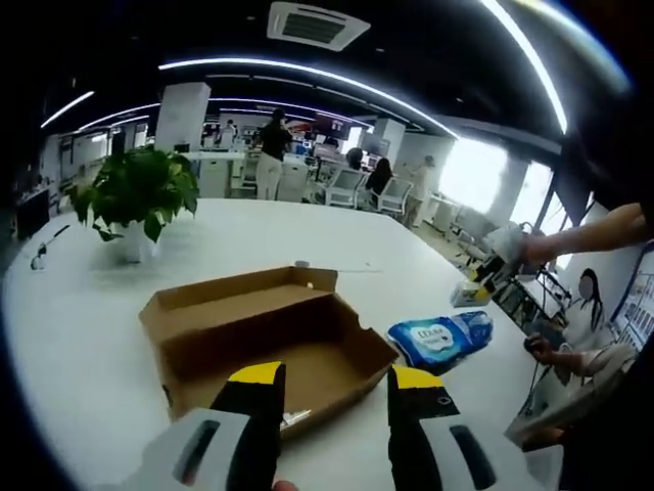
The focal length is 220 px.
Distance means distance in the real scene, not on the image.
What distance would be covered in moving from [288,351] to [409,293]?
0.390m

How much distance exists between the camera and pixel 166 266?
16.45 inches

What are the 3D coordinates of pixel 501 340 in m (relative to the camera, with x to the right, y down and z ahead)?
(0.501, 0.224, 0.485)

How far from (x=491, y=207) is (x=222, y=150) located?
606.9cm

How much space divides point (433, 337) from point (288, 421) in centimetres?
31.4

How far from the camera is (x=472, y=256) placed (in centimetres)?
243.1

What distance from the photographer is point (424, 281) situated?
2.215 feet

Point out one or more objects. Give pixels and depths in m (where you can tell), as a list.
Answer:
- seated person (574, 357)
- potted plant (135, 194)
- small pale carton (471, 295): 0.431 m
- white table (72, 307)
- shoe box (268, 332): 0.308 m

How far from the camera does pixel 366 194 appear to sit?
2949 millimetres

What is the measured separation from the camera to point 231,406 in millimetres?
60

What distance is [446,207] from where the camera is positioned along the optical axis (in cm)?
396.1

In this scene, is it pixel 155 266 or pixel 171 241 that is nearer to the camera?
pixel 155 266

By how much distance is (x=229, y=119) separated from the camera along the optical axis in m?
4.545

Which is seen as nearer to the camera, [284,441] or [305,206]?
[284,441]

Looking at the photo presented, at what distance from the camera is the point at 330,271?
1.252 feet

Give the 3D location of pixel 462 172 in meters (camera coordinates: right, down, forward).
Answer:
(2.831, -2.112, 3.910)

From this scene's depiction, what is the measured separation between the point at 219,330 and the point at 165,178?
0.396m

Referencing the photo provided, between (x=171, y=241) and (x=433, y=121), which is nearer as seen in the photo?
(x=171, y=241)
